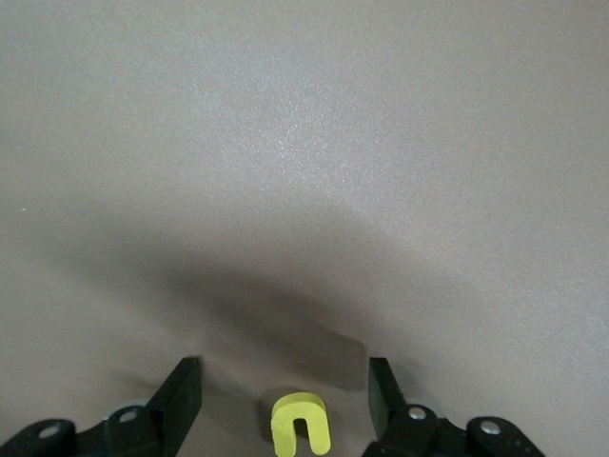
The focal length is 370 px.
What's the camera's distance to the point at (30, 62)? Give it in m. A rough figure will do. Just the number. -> 0.14
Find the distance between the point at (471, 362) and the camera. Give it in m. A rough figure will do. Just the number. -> 0.16
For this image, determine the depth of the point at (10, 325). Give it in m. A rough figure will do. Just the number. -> 0.15
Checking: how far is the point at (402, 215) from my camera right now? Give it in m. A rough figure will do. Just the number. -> 0.15
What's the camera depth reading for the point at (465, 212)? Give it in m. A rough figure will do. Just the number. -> 0.15
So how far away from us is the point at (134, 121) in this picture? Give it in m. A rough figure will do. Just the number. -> 0.14
